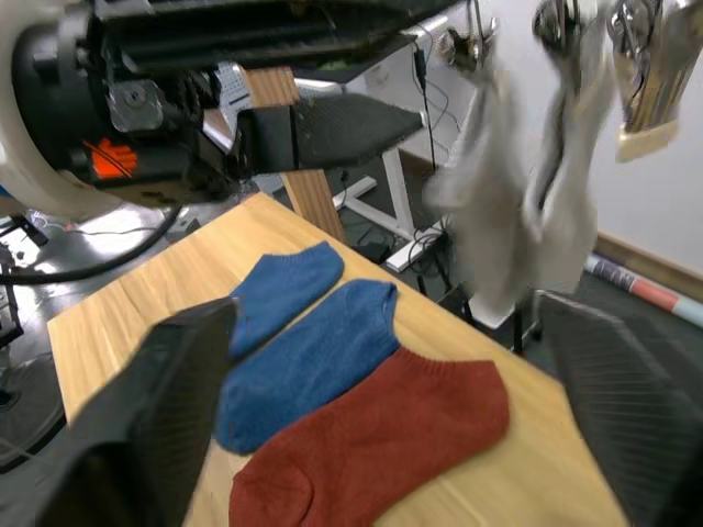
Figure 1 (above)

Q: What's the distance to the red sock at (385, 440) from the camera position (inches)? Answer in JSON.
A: {"result_in": 11.6}
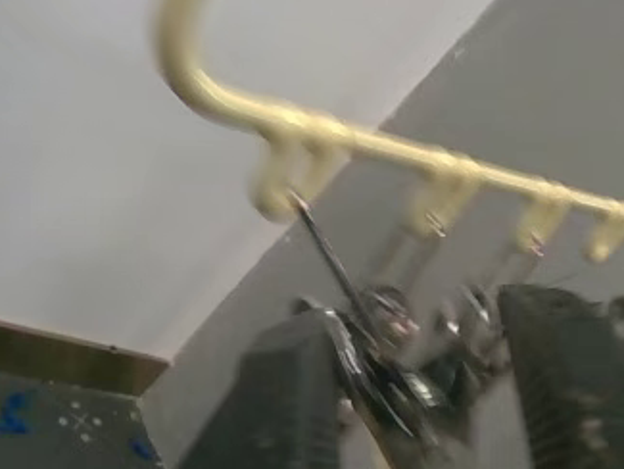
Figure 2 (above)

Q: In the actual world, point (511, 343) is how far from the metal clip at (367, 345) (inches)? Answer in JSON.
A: {"result_in": 0.8}
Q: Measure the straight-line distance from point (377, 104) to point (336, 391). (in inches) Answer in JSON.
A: {"result_in": 41.3}
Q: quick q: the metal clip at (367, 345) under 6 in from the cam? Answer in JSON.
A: {"result": true}
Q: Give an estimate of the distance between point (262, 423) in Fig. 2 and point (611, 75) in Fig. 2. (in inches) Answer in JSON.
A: {"result_in": 32.2}
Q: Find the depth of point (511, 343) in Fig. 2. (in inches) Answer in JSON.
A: {"result_in": 3.8}
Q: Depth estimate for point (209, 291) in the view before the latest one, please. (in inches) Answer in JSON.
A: {"result_in": 18.6}
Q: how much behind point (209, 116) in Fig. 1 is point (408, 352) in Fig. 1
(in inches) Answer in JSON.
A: {"result_in": 7.7}
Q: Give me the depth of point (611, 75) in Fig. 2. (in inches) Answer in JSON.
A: {"result_in": 31.7}
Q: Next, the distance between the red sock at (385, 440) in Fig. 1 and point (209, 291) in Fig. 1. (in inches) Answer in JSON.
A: {"result_in": 10.6}
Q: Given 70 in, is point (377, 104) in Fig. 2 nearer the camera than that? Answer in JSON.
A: {"result": true}
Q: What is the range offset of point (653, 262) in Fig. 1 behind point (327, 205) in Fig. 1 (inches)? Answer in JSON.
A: {"result_in": 20.3}
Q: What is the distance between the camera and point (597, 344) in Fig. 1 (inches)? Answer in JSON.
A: {"result_in": 3.1}
